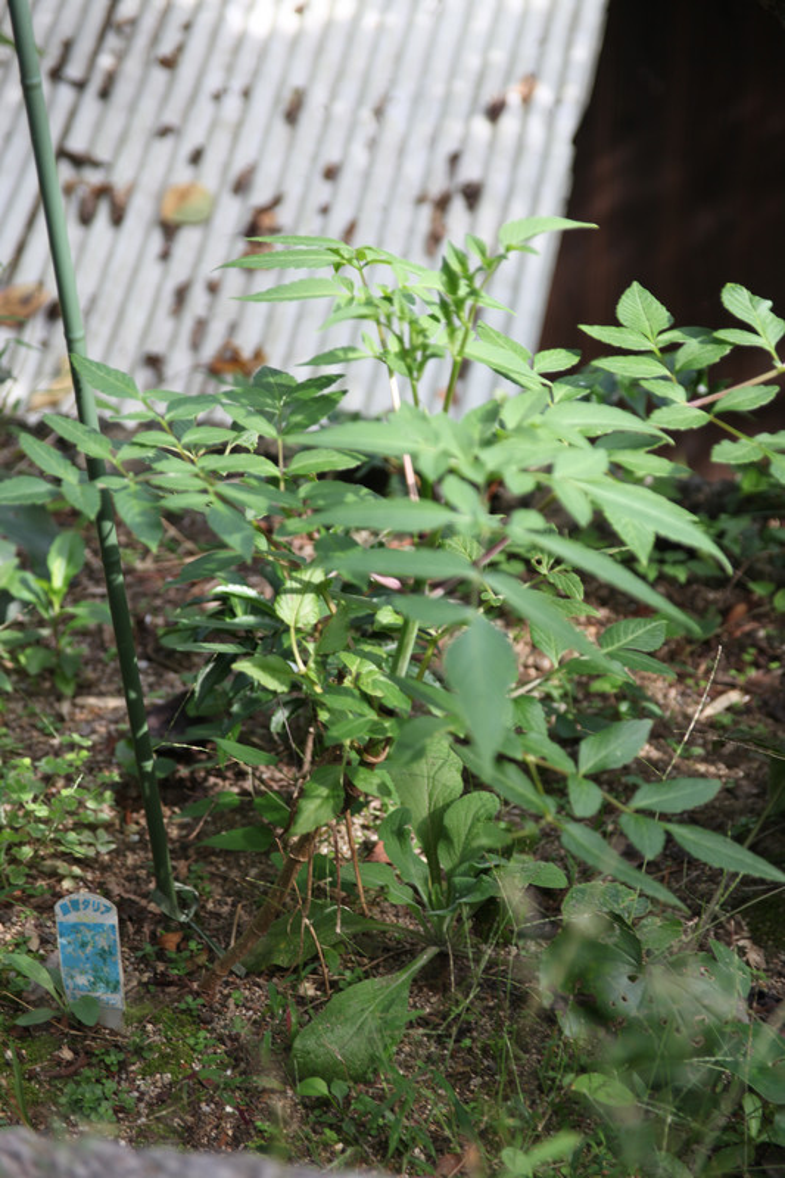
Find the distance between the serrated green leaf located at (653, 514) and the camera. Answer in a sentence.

In camera coordinates, the serrated green leaf located at (653, 514) has a depth of 89.6 cm.

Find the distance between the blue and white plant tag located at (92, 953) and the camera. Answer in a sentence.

In camera coordinates, the blue and white plant tag located at (92, 953) has a depth of 118.4 cm.

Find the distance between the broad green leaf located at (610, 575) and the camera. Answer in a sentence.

In camera coordinates, the broad green leaf located at (610, 575) has a depth of 83.6 cm.

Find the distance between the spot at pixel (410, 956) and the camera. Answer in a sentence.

In camera coordinates, the spot at pixel (410, 956) has a depth of 132.2 cm.

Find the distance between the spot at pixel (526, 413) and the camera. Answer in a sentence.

In camera coordinates, the spot at pixel (526, 413) has a depth of 97.0 cm.

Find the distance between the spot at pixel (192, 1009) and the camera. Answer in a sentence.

In camera coordinates, the spot at pixel (192, 1009) has a depth of 125.0 cm.

